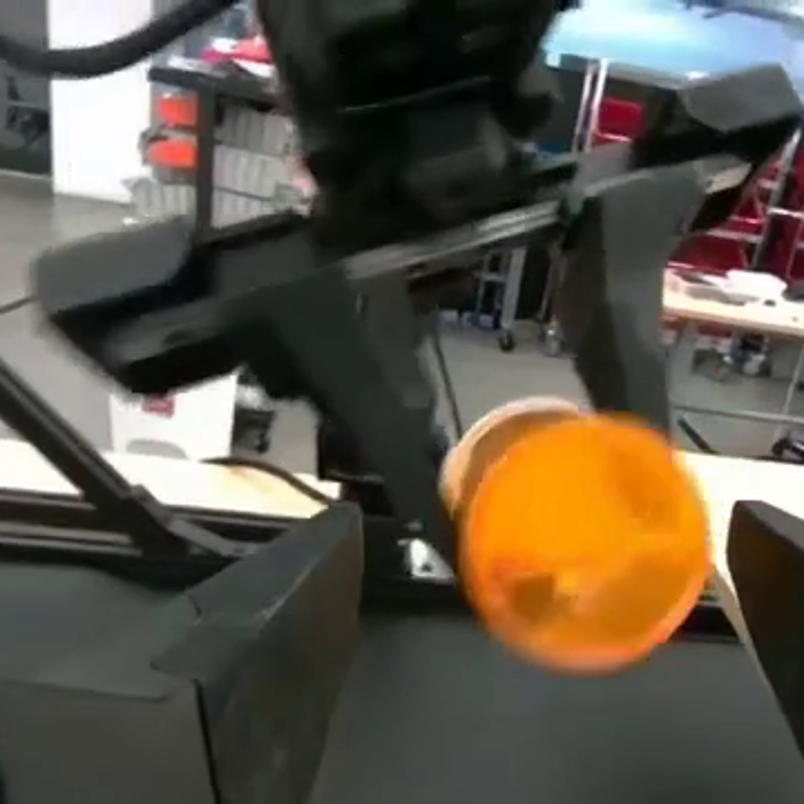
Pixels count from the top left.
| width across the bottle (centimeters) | 4.0 |
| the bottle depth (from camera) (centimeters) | 11.6 |
